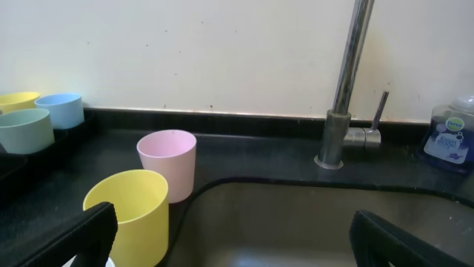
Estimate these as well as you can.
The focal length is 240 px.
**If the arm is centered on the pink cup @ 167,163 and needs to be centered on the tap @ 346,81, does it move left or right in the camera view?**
Right.

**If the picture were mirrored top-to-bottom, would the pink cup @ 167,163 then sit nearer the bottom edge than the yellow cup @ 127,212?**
Yes.

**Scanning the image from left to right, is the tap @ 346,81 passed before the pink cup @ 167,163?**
No.

